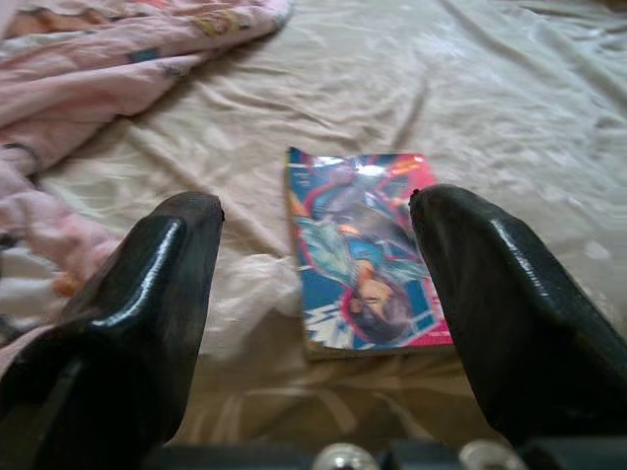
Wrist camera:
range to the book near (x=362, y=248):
32 centimetres
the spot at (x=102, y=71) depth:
38 centimetres
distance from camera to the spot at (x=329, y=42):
60 centimetres
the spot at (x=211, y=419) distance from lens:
25 centimetres
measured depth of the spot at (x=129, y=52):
41 centimetres
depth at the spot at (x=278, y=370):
26 centimetres
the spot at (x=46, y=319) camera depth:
24 centimetres
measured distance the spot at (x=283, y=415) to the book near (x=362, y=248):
13 centimetres
